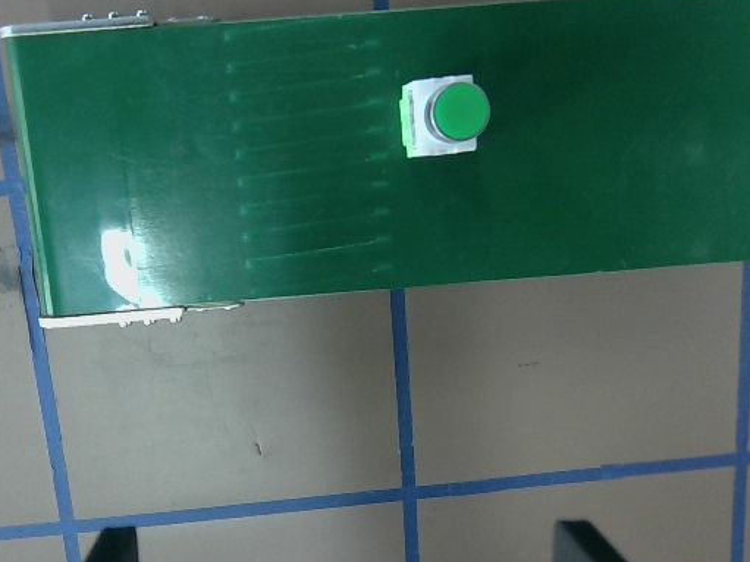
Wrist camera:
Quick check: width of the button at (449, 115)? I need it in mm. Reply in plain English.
Measured across, the button at (449, 115) comes to 29 mm.
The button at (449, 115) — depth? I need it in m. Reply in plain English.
The range from the camera to the button at (449, 115) is 0.348 m.
